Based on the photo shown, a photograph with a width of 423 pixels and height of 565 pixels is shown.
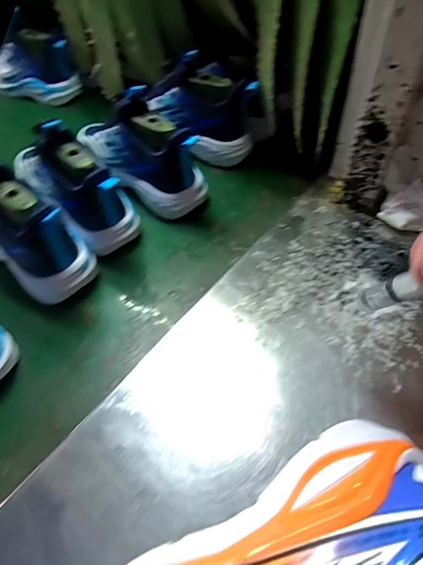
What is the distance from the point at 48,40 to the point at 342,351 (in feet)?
2.176

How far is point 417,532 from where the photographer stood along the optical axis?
0.164 m

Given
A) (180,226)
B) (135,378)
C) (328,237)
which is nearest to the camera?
(135,378)

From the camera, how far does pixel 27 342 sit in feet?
1.247

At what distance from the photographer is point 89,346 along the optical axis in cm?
37.6

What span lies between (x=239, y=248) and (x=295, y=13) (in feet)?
0.819

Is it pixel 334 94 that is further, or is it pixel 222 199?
pixel 222 199

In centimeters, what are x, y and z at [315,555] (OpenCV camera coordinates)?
(4.5, 11.8, 16.3)

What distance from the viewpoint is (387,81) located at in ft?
1.084

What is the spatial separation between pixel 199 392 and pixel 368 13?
361 mm

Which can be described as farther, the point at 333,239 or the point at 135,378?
the point at 333,239

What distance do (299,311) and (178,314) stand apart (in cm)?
12.5

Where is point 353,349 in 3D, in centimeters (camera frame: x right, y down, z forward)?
(12.2, 5.8, 32.5)

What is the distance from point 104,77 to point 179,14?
0.531 ft

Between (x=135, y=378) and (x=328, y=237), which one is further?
(x=328, y=237)

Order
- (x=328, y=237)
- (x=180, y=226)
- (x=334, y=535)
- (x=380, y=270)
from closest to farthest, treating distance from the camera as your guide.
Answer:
(x=334, y=535) → (x=380, y=270) → (x=328, y=237) → (x=180, y=226)

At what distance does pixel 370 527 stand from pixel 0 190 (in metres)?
0.394

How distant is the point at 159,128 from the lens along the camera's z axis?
1.405 feet

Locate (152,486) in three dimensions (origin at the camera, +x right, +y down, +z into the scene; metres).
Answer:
(-0.042, 0.143, 0.264)

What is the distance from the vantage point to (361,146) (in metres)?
0.385

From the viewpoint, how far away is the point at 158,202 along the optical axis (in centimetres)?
47.0

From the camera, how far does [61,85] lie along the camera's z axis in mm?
653

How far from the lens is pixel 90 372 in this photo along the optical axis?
0.357 meters
